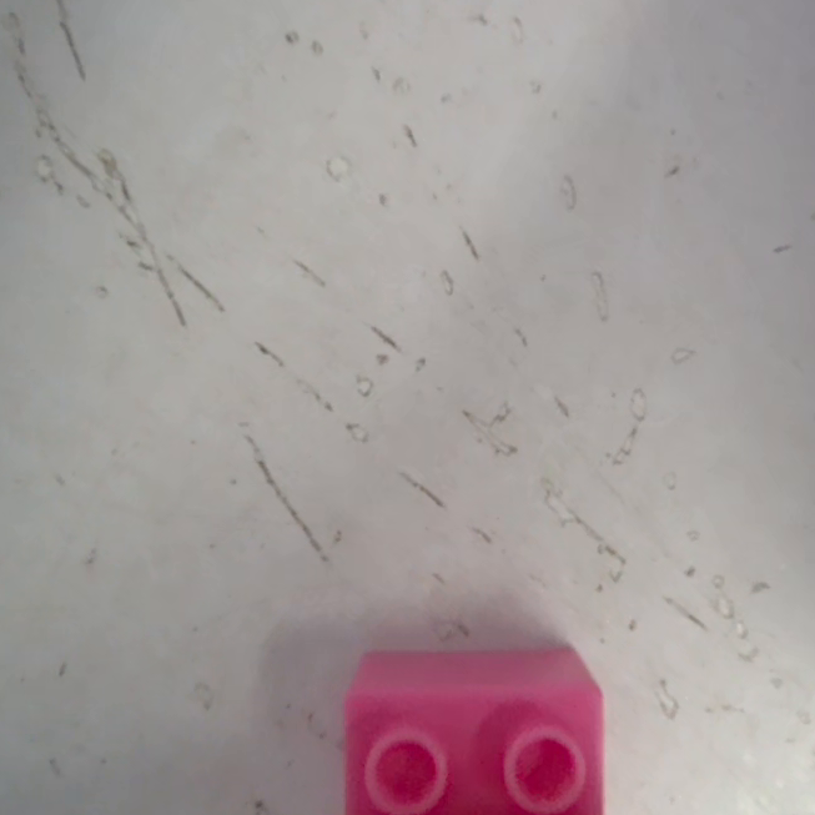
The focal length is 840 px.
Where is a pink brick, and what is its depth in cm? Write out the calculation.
Location: (474, 732)
Endpoints: (346, 741), (600, 737)
Apparent size = sqrt((600 - 346)^2 + (741 - 737)^2) = 254 px
Actual size ≈ 3.0 cm
Depth = focal length * actual size / apparent size = 840 * 3.0 / 254 = 9.9 cm
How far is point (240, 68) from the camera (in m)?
0.120
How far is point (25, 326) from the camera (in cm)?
11.9
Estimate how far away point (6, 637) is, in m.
0.119
